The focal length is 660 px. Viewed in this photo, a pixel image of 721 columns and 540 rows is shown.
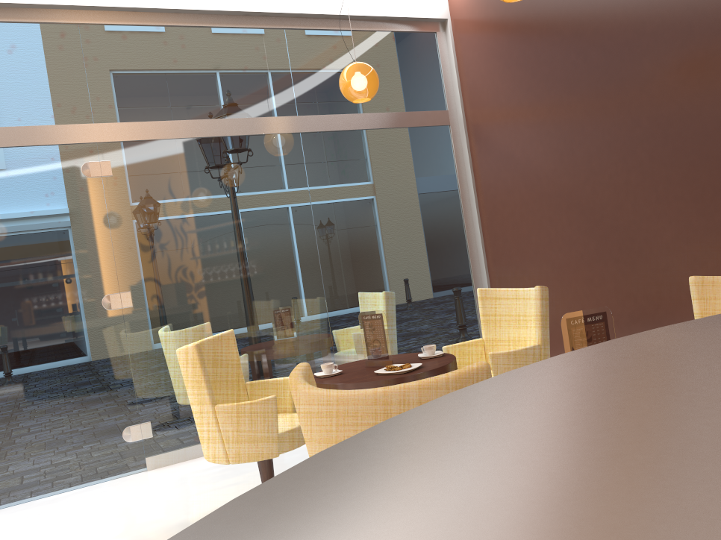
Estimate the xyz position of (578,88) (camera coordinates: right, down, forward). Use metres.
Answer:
(1.65, -1.37, 4.98)

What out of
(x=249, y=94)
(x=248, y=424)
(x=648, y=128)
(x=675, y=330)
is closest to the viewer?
(x=675, y=330)

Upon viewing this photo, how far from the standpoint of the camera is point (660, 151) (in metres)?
4.37

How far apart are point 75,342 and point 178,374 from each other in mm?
788

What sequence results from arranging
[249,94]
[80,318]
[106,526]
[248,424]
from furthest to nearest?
[249,94], [80,318], [106,526], [248,424]

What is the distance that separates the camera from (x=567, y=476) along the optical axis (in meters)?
0.54

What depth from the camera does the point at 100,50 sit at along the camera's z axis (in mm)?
5035

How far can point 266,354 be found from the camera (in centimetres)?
545

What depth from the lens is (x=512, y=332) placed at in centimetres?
444

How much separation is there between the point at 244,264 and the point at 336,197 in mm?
1025

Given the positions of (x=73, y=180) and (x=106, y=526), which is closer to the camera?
(x=106, y=526)

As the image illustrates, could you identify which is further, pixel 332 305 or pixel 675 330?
pixel 332 305

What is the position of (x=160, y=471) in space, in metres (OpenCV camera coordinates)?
(-1.49, 1.50, 4.93)

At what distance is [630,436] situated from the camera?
62 centimetres

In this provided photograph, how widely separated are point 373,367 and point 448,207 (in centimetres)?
272

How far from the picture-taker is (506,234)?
602cm

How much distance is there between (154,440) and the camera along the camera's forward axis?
5.04 m

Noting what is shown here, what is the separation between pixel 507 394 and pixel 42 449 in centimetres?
469

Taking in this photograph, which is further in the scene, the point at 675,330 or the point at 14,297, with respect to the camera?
the point at 14,297

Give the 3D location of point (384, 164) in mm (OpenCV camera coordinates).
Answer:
(215, -961, 6025)

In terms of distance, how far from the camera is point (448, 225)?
628 centimetres

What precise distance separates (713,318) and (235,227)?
452cm

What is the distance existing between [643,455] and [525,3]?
5464 millimetres
